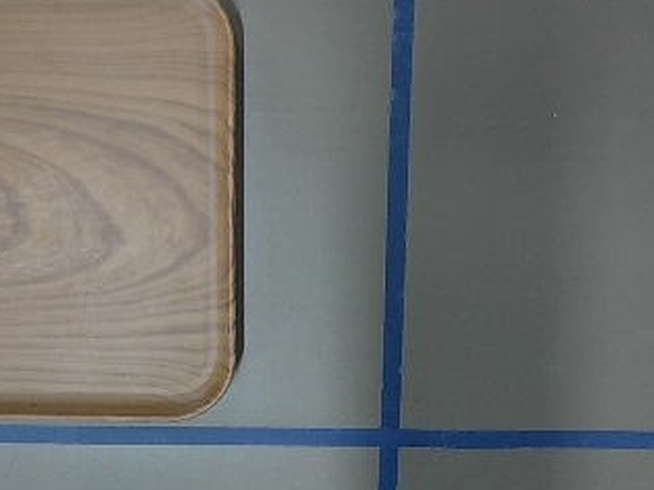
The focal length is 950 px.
estimated depth of pixel [148, 382]: 49.3 centimeters
3D dist pixel [148, 382] to pixel [536, 189]: 22.1 centimeters
Euclidean pixel [269, 150]–pixel [150, 468]: 18.1 centimeters
